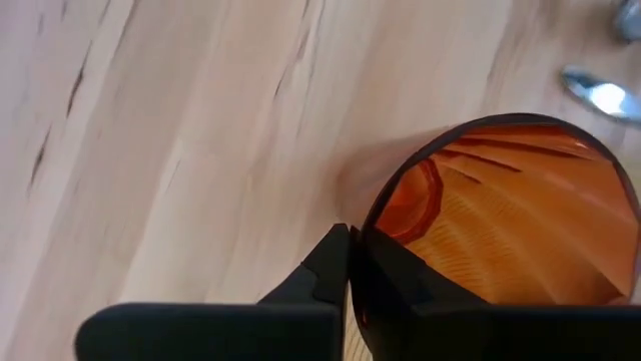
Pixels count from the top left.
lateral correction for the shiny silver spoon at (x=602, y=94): right
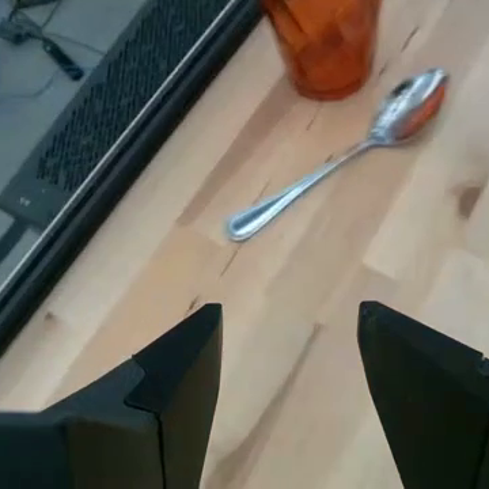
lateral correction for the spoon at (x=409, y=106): right
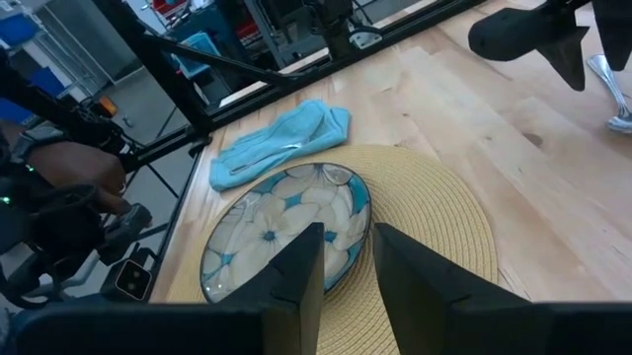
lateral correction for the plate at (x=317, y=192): left
